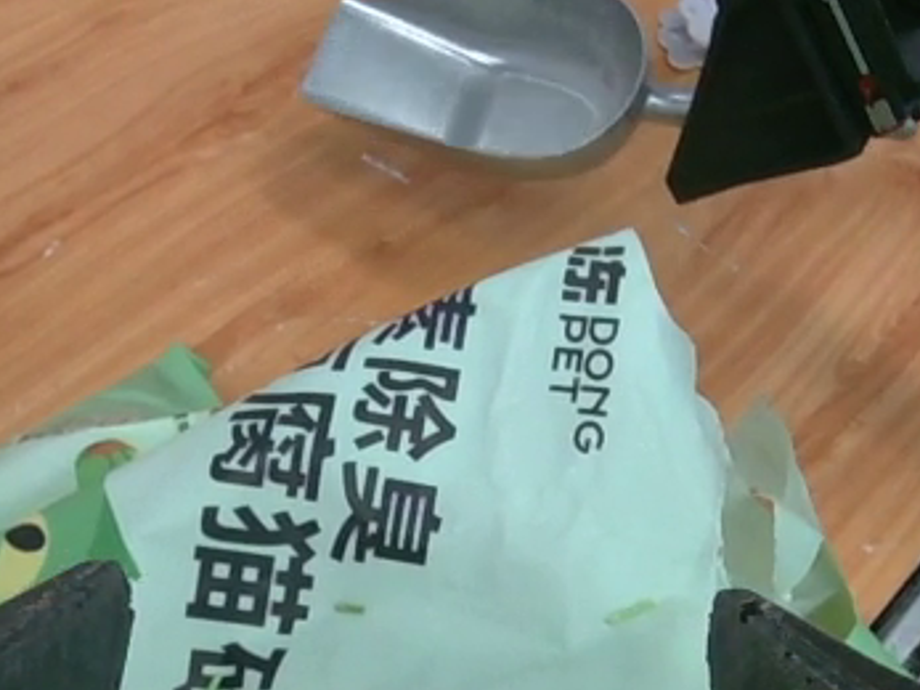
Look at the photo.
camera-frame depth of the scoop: 42.3 cm
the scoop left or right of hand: right
